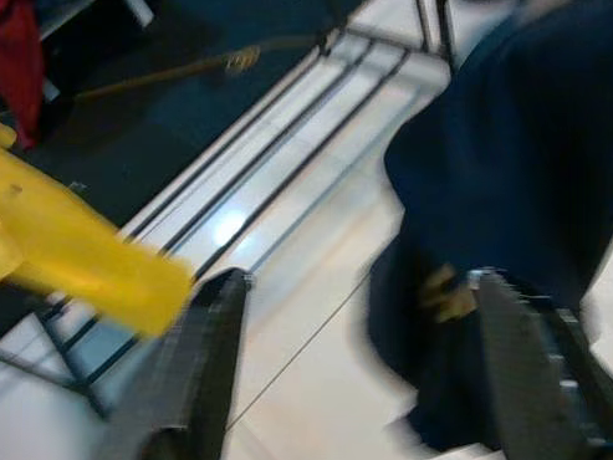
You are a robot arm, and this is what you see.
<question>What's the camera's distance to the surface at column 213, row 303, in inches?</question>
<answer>3.6 inches.</answer>
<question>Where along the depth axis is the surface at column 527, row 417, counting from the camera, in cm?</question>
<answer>8.3 centimetres.</answer>
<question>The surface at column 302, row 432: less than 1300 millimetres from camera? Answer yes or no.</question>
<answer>Yes.</answer>
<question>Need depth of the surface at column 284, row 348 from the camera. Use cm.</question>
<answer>92.9 centimetres.</answer>
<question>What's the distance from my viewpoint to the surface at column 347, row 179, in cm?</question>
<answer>109.6 centimetres.</answer>
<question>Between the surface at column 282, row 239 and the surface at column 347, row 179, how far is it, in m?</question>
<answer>0.192 metres.</answer>
